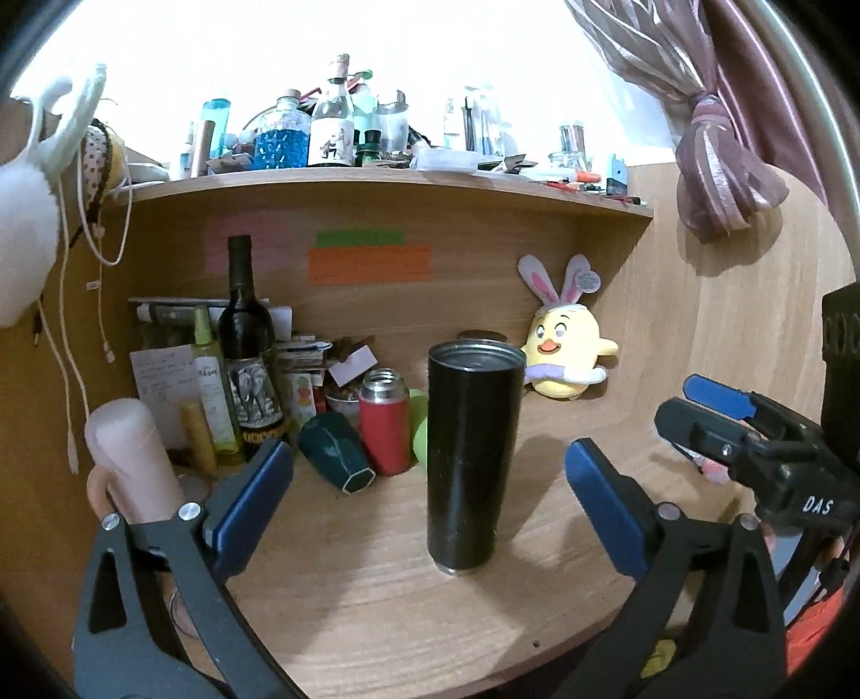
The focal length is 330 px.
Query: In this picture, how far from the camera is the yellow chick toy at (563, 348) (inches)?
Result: About 21.5 in.
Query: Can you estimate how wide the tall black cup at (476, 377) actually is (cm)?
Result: About 5.7 cm.
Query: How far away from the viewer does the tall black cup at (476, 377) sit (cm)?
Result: About 18.3 cm.
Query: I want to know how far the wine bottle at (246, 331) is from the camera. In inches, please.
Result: About 12.8 in.
